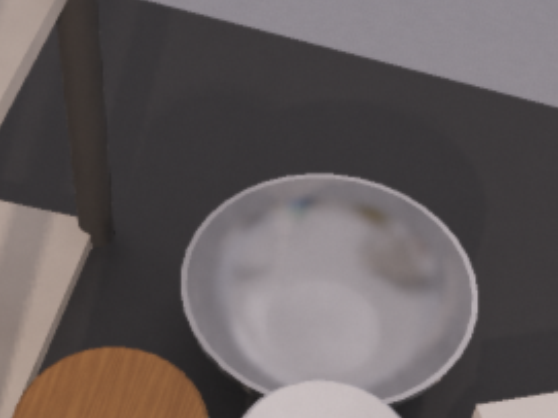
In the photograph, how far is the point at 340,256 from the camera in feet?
2.20

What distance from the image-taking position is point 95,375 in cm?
48.1

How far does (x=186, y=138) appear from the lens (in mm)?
736

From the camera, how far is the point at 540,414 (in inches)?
23.10

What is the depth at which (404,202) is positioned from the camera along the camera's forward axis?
2.152 ft

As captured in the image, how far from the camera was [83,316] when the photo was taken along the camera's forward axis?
641 millimetres
